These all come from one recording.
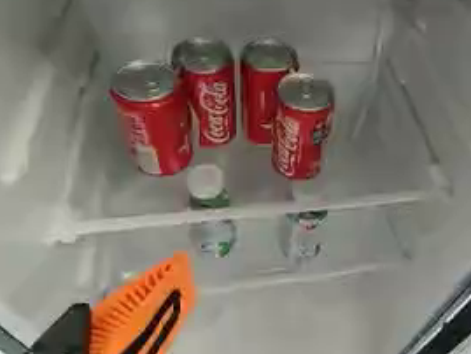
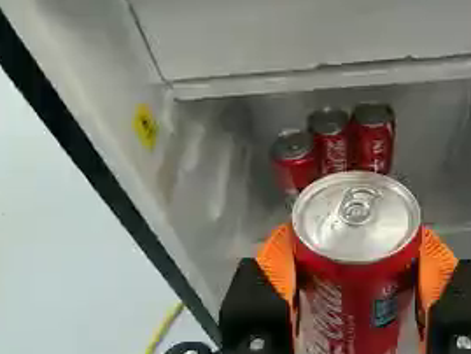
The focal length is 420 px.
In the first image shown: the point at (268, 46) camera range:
16.8 inches
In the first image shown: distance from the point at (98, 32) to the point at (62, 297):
12.4 inches
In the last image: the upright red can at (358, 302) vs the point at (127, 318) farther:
The point at (127, 318)
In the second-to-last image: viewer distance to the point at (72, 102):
19.3 inches
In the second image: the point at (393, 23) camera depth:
11.9 inches
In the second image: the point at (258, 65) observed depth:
13.6 inches
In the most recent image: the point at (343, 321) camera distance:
6.0 inches
